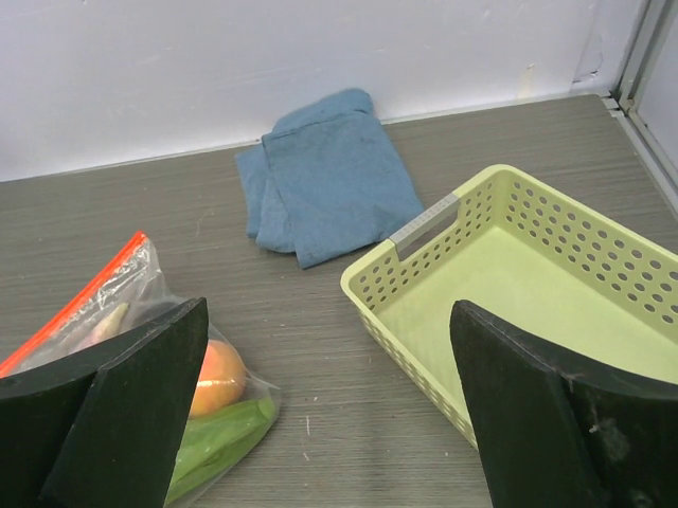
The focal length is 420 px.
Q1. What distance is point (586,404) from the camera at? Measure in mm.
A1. 70 mm

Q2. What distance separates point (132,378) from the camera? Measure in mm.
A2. 95 mm

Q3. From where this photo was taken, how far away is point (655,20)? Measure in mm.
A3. 509 mm

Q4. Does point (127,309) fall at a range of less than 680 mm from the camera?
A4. yes

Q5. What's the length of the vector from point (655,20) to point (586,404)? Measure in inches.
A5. 25.5 in

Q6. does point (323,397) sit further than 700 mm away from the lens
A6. no

